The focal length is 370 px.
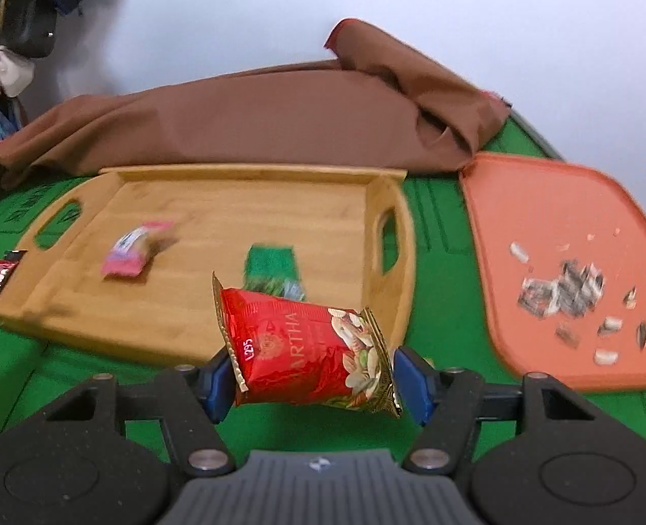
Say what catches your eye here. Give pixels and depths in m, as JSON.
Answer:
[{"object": "orange tray", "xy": [554, 219], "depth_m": 0.364}, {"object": "green packet", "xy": [272, 270], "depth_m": 0.272}, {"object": "wooden tray", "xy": [223, 219], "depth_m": 0.355}, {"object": "pink candy wrapper", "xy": [134, 252], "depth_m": 0.283}, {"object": "red nut packet", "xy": [310, 357], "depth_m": 0.120}]

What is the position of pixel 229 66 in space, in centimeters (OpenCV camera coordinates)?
(-23.9, -50.4, 86.6)

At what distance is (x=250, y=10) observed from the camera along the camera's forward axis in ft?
2.52

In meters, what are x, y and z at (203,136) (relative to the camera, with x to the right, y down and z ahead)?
(-0.150, -0.159, 0.444)

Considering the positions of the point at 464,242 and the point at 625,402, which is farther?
the point at 464,242

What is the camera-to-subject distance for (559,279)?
0.941 feet

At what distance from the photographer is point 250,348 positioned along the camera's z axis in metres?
0.11

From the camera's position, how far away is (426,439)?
0.210 feet

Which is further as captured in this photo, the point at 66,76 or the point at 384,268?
the point at 66,76

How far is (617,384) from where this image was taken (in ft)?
0.67

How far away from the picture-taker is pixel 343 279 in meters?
0.29

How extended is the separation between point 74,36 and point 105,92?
0.22 metres

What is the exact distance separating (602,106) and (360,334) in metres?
1.09

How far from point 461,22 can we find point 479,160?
1.695ft

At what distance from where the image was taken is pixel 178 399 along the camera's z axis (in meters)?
0.08

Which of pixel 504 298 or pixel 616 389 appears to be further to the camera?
pixel 504 298

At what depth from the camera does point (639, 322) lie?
0.791 ft

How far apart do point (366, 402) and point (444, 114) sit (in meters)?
0.45
